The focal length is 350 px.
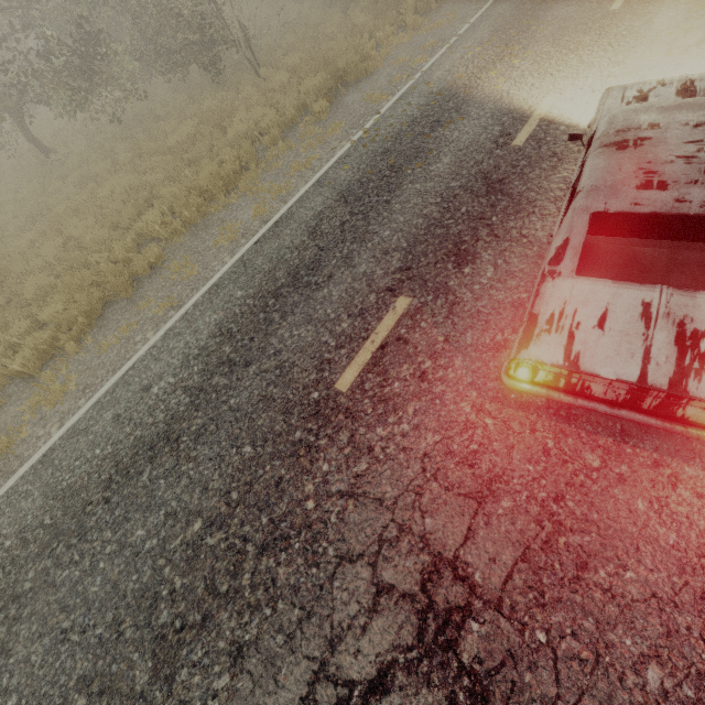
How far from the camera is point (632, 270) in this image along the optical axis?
280 cm

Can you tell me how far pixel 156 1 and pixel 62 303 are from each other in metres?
13.3

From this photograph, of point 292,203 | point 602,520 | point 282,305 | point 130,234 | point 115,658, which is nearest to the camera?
point 602,520

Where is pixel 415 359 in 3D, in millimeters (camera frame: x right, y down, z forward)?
(719, 81, 4000)

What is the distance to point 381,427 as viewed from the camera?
3660mm

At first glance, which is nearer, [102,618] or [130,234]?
[102,618]

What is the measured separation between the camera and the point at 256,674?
280cm

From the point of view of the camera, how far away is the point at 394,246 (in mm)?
5207

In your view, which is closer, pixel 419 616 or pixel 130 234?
pixel 419 616

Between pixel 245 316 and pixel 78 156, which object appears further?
pixel 78 156

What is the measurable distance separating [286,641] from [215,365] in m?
3.33

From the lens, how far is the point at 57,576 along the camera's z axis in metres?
3.82

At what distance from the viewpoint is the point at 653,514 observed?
269cm

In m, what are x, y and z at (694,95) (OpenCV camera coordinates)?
(3.57, -2.69, 3.68)

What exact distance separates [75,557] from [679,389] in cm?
579

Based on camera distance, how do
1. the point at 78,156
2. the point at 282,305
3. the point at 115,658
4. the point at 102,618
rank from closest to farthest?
the point at 115,658, the point at 102,618, the point at 282,305, the point at 78,156

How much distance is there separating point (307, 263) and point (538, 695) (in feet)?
17.5

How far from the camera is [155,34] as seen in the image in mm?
13875

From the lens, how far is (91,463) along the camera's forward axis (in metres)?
4.64

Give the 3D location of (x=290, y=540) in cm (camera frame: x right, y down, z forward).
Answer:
(-58, 176, 330)

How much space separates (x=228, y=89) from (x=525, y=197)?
13.9m

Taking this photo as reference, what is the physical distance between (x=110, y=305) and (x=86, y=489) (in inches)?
166

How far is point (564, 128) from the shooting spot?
559 cm
